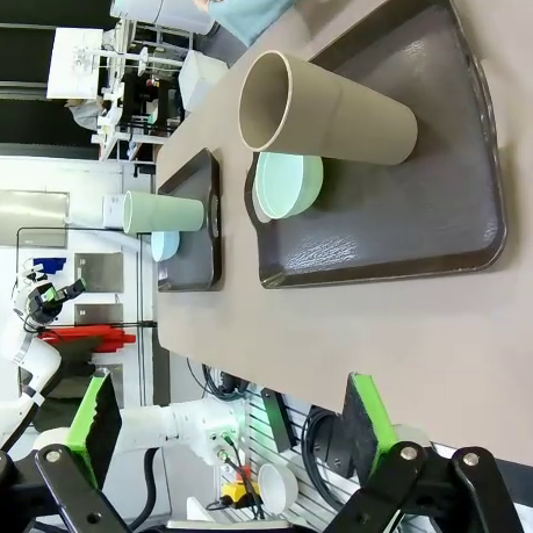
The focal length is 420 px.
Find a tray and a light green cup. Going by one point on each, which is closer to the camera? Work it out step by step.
Tray: at (424, 216), depth: about 36.7 cm
Light green cup: at (148, 213), depth: about 80.8 cm
Depths: 36.7 < 80.8
Closer to the camera: tray
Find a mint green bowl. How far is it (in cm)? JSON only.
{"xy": [287, 184], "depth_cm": 50.5}
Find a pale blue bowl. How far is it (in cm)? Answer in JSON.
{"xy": [164, 242], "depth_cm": 95.0}
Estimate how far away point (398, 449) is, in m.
0.091
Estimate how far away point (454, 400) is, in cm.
33.3
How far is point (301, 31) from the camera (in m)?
0.548
